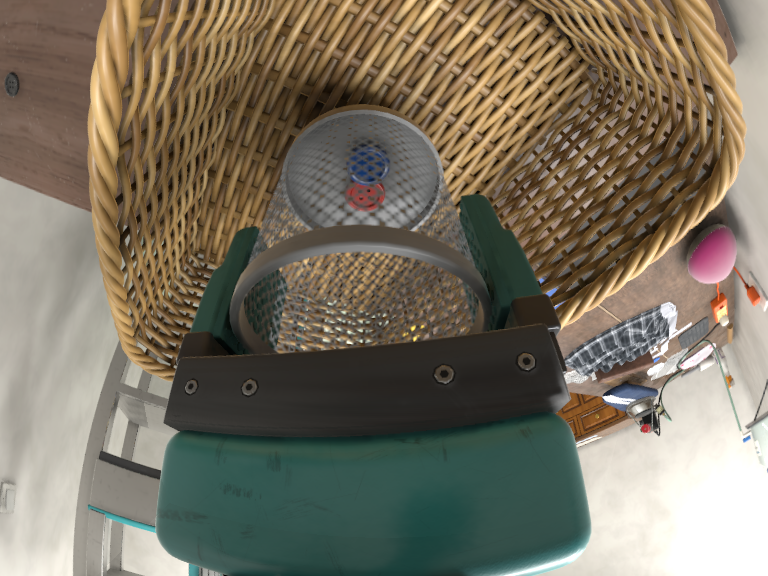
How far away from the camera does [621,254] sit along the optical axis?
0.121 meters

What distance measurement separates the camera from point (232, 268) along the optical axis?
0.103 m

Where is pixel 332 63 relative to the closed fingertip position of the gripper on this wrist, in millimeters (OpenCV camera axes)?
(-18, -99, 6)

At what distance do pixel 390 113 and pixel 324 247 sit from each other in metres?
0.091

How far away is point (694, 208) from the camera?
0.288 feet

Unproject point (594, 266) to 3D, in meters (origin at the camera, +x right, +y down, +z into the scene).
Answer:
(0.105, -0.011, 0.134)

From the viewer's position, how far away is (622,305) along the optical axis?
0.552 m

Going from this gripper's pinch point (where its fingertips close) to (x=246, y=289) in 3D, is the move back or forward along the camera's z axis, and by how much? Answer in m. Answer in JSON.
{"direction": "back", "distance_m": 0.054}

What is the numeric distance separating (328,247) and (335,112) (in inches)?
3.56

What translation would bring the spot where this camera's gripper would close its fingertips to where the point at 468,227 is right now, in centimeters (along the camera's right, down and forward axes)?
(3.8, -0.3, -2.2)

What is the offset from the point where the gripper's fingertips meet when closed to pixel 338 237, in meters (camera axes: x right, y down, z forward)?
(-0.001, 0.007, -0.063)

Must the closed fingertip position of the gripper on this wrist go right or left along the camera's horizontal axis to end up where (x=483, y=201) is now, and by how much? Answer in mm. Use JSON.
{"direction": "right", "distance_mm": 44}

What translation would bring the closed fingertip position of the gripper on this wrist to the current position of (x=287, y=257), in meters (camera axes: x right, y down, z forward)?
(-0.013, 0.011, -0.062)

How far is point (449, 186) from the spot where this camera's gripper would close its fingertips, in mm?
99

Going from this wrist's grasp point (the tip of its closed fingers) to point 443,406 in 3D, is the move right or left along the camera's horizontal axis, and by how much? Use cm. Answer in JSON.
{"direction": "right", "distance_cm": 2.0}

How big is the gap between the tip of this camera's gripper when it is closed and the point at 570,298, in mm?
108

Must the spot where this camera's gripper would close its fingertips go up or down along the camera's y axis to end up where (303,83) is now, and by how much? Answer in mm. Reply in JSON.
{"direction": "up", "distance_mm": 91}

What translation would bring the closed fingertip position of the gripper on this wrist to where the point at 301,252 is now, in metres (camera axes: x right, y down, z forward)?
(-0.009, 0.010, -0.063)

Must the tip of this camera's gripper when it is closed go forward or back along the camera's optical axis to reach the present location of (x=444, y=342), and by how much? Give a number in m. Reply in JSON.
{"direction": "back", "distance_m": 0.063}

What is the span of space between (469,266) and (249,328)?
0.238ft
